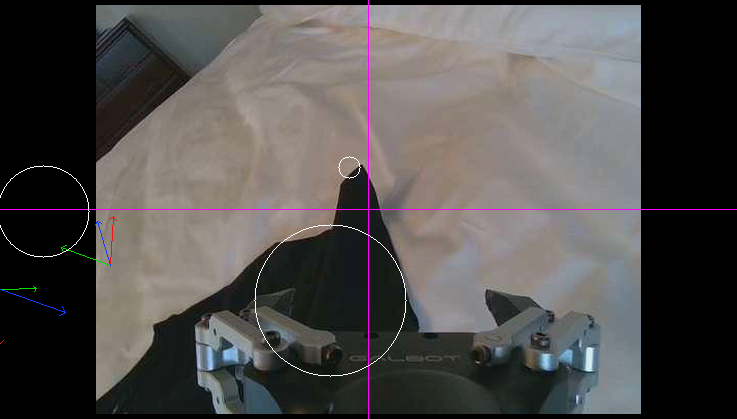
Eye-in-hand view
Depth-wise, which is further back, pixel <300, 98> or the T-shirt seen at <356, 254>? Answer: pixel <300, 98>
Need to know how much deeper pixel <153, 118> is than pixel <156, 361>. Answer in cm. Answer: 83.4
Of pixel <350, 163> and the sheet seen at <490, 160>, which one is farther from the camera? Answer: pixel <350, 163>
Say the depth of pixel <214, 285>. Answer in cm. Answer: 50.6
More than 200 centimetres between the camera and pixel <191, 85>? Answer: no
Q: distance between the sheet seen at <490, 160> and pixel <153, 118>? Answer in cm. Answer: 127.5
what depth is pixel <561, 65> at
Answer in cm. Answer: 35.8
